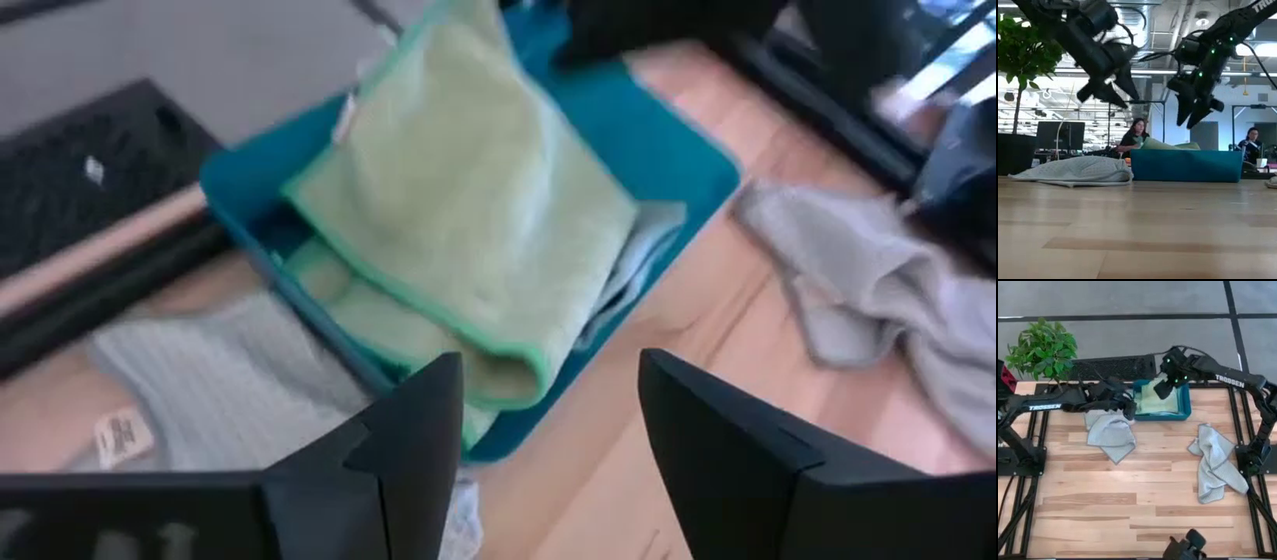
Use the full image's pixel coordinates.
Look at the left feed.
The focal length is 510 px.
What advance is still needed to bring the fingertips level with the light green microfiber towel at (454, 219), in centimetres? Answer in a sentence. The remaining forward travel before the fingers are even with the light green microfiber towel at (454, 219) is 14.7 centimetres.
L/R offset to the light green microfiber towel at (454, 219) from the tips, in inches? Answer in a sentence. Measured left/right from the fingertips, the light green microfiber towel at (454, 219) sits 1.4 inches left.
